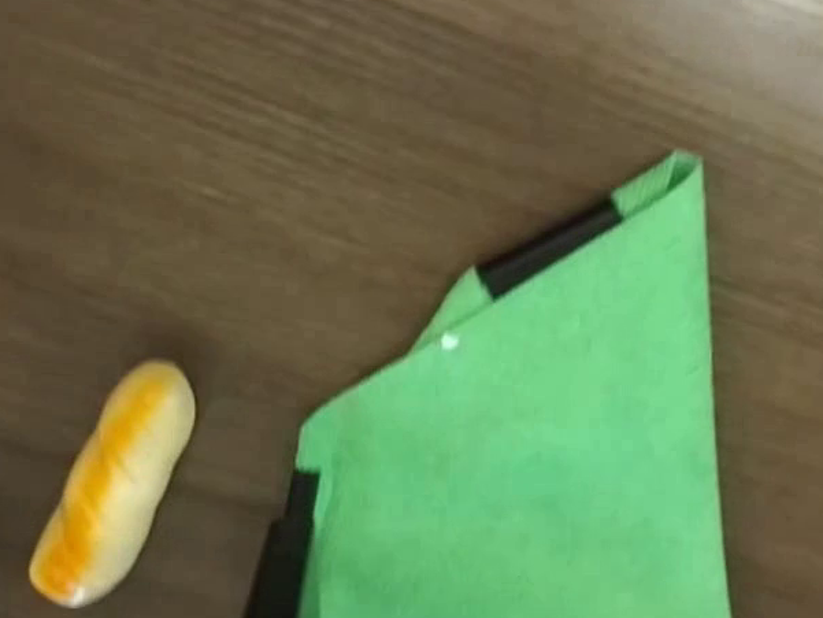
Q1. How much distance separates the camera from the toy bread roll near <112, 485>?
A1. about 35.0 centimeters

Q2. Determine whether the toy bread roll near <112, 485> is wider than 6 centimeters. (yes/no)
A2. no

